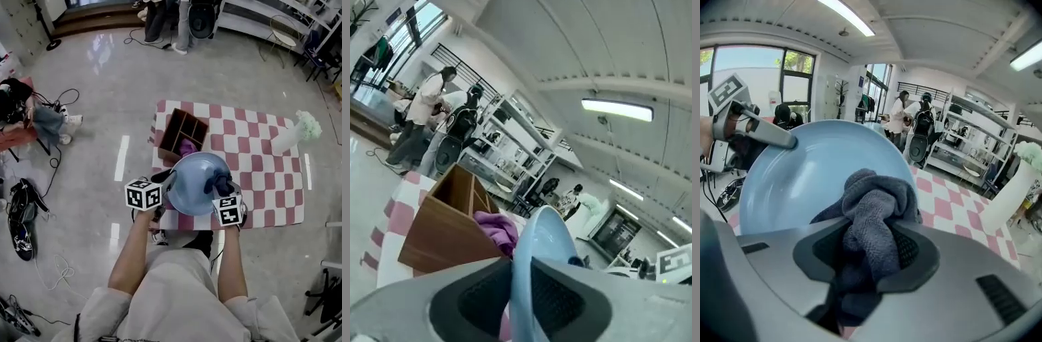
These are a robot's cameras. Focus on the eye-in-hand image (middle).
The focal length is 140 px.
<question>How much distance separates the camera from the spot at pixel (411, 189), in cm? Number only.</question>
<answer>28.2</answer>
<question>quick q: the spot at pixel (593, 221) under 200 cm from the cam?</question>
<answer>no</answer>
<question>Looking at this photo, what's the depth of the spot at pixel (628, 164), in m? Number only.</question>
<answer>3.040</answer>
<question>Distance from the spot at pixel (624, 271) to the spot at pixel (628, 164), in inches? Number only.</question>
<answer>151.9</answer>
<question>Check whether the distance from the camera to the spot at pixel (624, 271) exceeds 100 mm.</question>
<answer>yes</answer>
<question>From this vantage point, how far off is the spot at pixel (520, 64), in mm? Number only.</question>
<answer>2757</answer>
